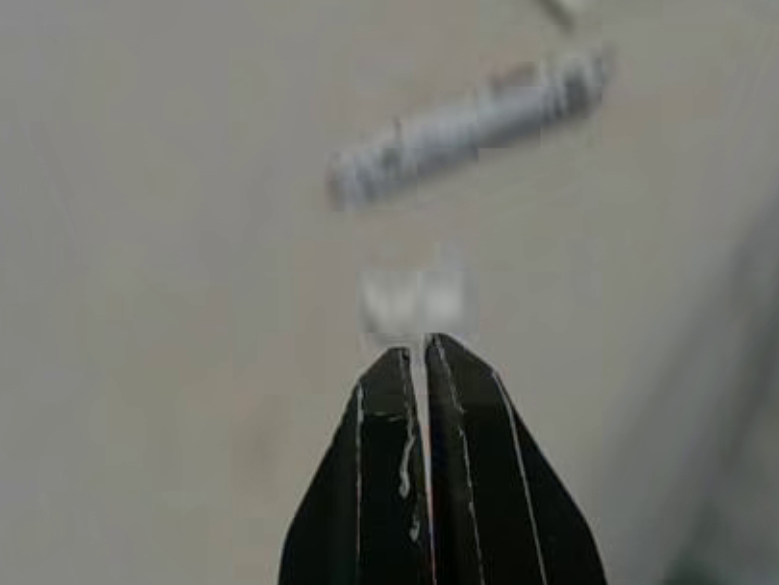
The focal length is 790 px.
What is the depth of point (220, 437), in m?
0.326
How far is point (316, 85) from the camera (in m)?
0.446
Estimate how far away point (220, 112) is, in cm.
45.9
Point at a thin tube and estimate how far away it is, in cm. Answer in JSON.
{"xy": [472, 126], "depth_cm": 37.0}
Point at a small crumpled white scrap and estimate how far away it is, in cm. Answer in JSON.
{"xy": [414, 301], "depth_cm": 33.7}
